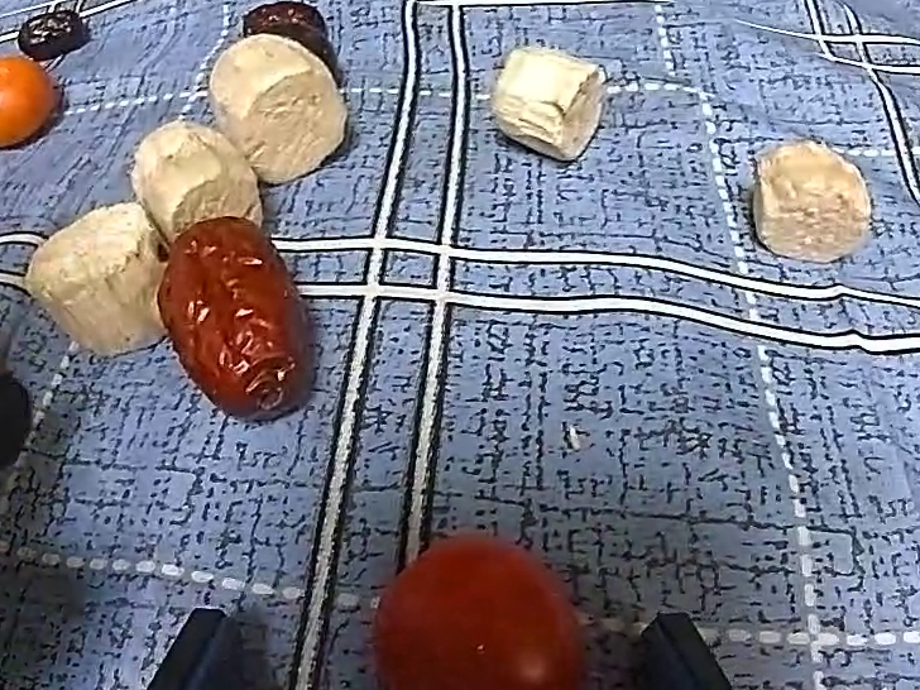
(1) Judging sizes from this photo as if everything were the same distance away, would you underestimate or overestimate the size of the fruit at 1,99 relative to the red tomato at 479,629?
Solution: Underestimate.
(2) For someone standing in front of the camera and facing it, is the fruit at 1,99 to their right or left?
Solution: Right.
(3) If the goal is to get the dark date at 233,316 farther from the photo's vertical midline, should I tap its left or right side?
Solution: Right.
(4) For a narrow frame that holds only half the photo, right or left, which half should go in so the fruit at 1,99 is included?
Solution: Left.
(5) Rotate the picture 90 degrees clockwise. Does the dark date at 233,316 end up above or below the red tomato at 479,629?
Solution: Above.
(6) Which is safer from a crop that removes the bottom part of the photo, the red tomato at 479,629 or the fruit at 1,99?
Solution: The fruit.
